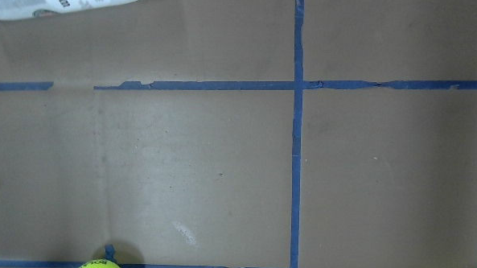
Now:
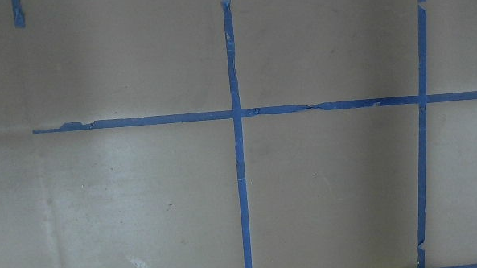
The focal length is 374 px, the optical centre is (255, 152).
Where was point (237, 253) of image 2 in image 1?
[284, 233]
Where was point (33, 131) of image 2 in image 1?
[94, 87]
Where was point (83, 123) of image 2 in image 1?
[142, 83]
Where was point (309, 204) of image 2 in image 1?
[366, 189]
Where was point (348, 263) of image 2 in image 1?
[402, 258]
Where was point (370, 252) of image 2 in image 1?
[428, 248]
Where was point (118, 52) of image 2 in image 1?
[183, 12]
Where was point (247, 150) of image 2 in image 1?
[305, 125]
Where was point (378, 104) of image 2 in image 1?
[456, 87]
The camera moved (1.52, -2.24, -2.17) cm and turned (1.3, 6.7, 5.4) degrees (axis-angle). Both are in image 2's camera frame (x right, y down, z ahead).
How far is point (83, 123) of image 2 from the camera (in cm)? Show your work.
Same point in image 1: (142, 83)
Lens distortion: small
Without the rotation = (142, 83) rotated by (-1.3, -6.7, -5.4) degrees = (87, 102)
Shift in y = 102 - 123 = -21 px
Pixels from centre = 102 - 152 = -50 px
Depth = (focal length * move down - pixels from centre * move ahead) / shift = (374 * (-2.24) - (-50) * (-2.17)) / (-21) = (-837.76 - 108.5) / (-21) = -946.26 / (-21) = 45.1 cm
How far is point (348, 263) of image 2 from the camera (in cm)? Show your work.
Same point in image 1: (402, 258)
Lens distortion: small
Without the rotation = (402, 258) rotated by (-1.3, -6.7, -5.4) degrees = (364, 251)
Shift in x = 364 - 348 = 16 px
Pixels from centre = 364 - 255 = 109 px
Depth = (focal length * move right - pixels from centre * move ahead) / shift = (374 * 1.52 - 109 * (-2.17)) / 16 = (568.48 - (-236.53)) / 16 = 805.01 / 16 = 50.3 cm
